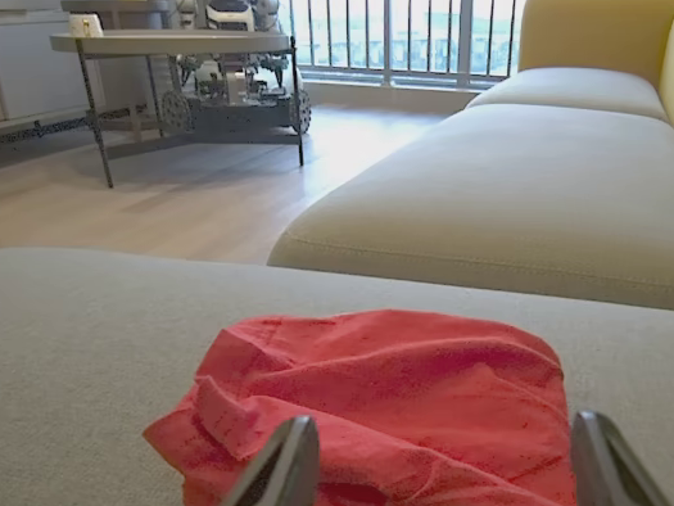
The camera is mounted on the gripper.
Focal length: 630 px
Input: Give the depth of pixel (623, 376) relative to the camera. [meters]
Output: Around 0.355 m.
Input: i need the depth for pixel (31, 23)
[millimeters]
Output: Estimated at 2825 mm.
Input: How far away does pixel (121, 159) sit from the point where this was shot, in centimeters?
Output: Estimated at 283.0 cm.
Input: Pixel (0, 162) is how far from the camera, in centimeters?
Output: 284.1 cm from the camera.
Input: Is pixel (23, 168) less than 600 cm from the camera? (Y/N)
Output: Y
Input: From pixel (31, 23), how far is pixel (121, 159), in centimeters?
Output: 58.8 cm or so.
